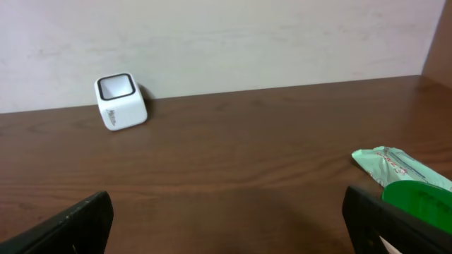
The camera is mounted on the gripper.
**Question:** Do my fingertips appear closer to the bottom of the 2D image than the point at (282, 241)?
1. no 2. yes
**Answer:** 1.

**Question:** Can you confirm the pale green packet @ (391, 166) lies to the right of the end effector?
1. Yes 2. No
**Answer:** 1.

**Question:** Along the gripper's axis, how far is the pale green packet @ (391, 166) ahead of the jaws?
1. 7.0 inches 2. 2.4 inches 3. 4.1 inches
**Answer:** 1.

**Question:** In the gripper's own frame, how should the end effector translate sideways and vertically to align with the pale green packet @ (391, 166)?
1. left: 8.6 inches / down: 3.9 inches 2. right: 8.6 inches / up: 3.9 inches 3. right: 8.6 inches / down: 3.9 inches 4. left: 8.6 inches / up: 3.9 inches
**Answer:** 3.

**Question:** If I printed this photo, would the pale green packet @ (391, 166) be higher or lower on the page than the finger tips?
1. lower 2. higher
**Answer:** 2.

